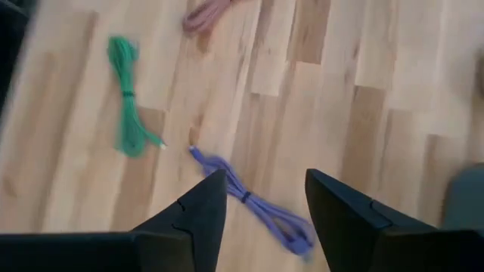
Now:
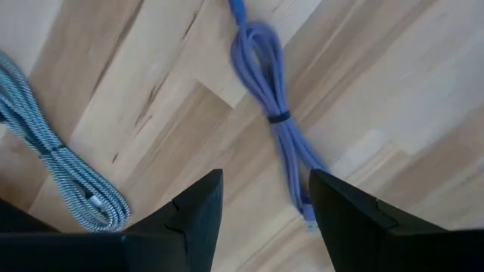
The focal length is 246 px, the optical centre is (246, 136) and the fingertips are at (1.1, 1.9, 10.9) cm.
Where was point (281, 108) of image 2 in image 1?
[242, 191]
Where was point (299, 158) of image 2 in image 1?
[271, 216]
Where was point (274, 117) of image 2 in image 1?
[242, 198]
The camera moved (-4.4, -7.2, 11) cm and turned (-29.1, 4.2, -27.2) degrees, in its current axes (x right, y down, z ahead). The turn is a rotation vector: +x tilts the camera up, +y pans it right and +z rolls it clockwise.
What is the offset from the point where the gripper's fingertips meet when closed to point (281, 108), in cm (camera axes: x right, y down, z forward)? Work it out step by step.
In image 1: (242, 191)
Lens distortion: small
Corrected for the turn = (242, 191) rotated by (29.1, -4.2, 27.2) degrees = (229, 55)
Shift in y = 55 - 108 = -53 px
Pixels from centre = 55 - 136 = -81 px
Depth = (focal length * move down - pixels from centre * move ahead) / shift = (246 * (-7.2) - (-81) * 11) / (-53) = (-1771.2 - (-891)) / (-53) = -880.2 / (-53) = 16.6 cm
Right of the camera = (x - centre x) * depth / focal length = (281 - 246) * 16.6 / 246 = 2.4 cm
Down from the camera = (y - centre y) * depth / focal length = (108 - 136) * 16.6 / 246 = -1.9 cm
Offset = (right, down, depth) - fingertips = (2.4, -1.9, 16.6) - (1.1, 1.9, 10.9) = (1.3, -3.8, 5.7) cm
Is that point where the fingertips would close? no
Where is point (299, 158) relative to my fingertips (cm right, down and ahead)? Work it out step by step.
In image 1: (271, 216)
Lens distortion: small
Corrected for the turn = (271, 216) rotated by (29.1, -4.2, 27.2) degrees = (244, 91)
Shift in y = 91 - 158 = -67 px
Pixels from centre = 91 - 136 = -45 px
Depth = (focal length * move down - pixels from centre * move ahead) / shift = (246 * (-7.2) - (-45) * 11) / (-67) = (-1771.2 - (-495)) / (-67) = -1276.2 / (-67) = 19.0 cm
Right of the camera = (x - centre x) * depth / focal length = (299 - 246) * 19.0 / 246 = 4.1 cm
Down from the camera = (y - centre y) * depth / focal length = (158 - 136) * 19.0 / 246 = 1.7 cm
Offset = (right, down, depth) - fingertips = (4.1, 1.7, 19.0) - (1.1, 1.9, 10.9) = (3.0, -0.2, 8.1) cm
Is that point where the fingertips would close? no
